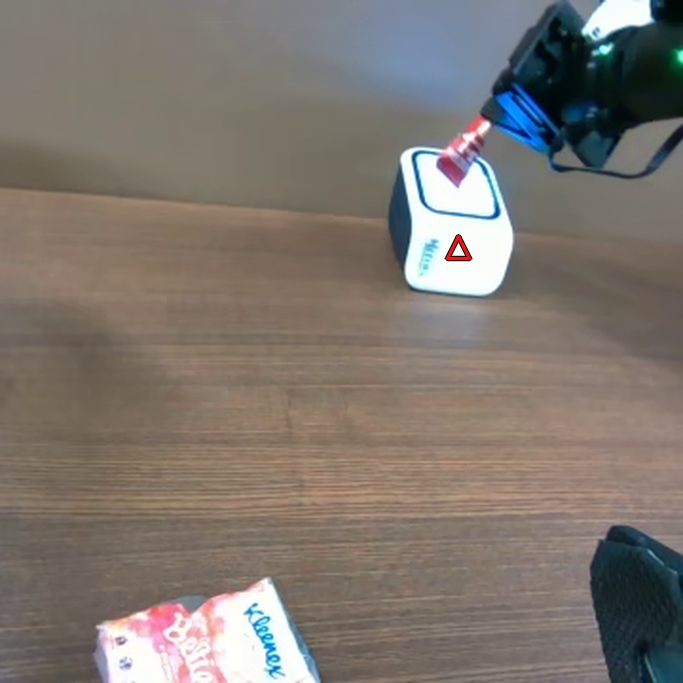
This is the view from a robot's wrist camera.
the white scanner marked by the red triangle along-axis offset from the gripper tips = 16.5 inches.
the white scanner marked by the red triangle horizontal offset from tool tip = 5.4 inches right.
